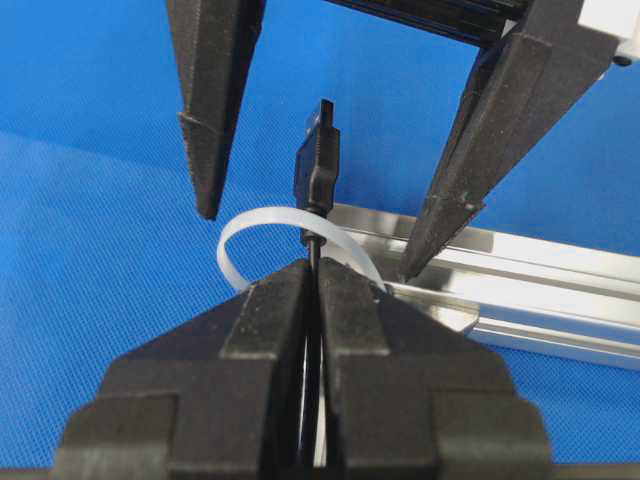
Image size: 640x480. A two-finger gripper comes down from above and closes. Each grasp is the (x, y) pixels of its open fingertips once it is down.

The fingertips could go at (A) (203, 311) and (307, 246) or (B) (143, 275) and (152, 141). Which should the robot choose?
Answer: A

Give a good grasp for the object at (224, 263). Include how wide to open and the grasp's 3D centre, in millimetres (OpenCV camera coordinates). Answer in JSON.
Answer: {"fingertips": [[253, 322], [266, 232]], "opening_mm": 28, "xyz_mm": [-15, 7, 172]}

